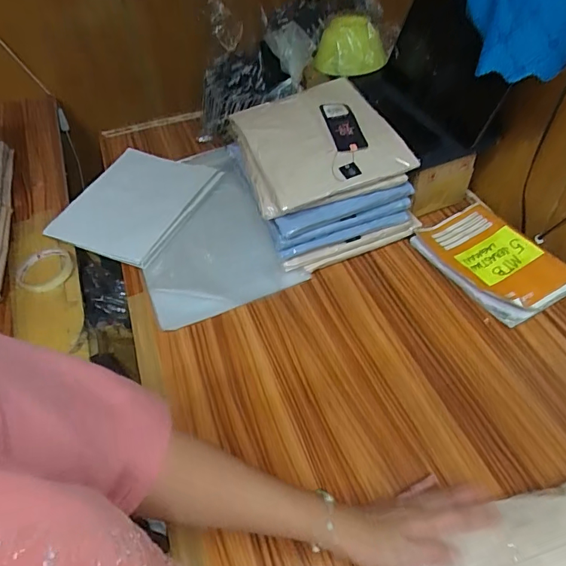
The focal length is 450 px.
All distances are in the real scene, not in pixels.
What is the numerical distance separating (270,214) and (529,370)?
0.395 m

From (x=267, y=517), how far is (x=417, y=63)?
794 millimetres

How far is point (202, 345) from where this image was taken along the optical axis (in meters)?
0.624

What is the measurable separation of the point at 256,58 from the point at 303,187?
1.198 ft

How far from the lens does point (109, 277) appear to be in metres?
0.786

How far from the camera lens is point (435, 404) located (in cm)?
56.0

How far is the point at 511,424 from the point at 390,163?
14.69 inches

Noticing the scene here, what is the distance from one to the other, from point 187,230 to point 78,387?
468 mm

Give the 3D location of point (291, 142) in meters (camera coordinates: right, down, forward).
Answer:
(0.012, -0.205, 0.659)

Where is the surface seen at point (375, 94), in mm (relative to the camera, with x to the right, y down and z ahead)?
(176, -359, 859)

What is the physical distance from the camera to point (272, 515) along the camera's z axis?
1.233 feet

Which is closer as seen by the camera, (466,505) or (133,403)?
(133,403)

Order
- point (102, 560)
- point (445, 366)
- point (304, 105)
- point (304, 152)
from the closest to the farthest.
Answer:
point (102, 560)
point (445, 366)
point (304, 152)
point (304, 105)

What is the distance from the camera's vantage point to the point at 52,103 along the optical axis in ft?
3.870

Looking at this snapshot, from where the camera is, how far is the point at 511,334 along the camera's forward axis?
1.964ft

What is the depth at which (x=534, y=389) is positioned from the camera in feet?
1.823

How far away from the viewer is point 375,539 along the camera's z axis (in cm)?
39.3

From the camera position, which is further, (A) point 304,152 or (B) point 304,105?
(B) point 304,105

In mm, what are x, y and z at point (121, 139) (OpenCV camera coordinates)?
(-367, -326, 1021)

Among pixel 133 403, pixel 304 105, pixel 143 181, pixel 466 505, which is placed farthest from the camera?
pixel 143 181

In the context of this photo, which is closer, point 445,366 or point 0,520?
point 0,520

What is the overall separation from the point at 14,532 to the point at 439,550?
13.58 inches

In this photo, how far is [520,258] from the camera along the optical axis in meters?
0.669
